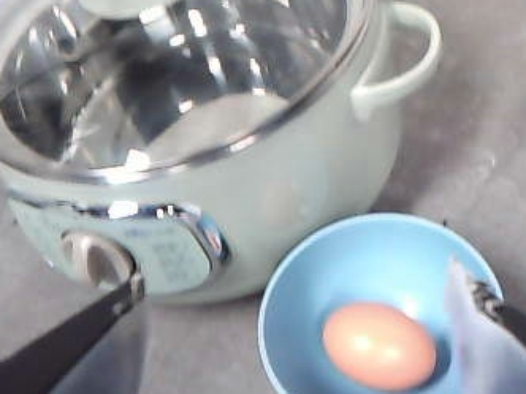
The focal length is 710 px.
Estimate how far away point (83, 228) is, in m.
0.358
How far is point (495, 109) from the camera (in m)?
0.494
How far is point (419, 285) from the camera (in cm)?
39.1
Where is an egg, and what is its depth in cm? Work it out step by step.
Location: (379, 347)
Edge pixels: (331, 315), (427, 379)
Size in pixels = sqrt((427 - 331)**2 + (379 - 315)**2) = 115 px
Actual size ~ 5.7 cm
Depth = focal length * actual size / size in pixels = 710 * 5.7 / 115 = 35.2 cm
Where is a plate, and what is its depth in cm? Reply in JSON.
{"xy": [308, 388], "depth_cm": 35.6}
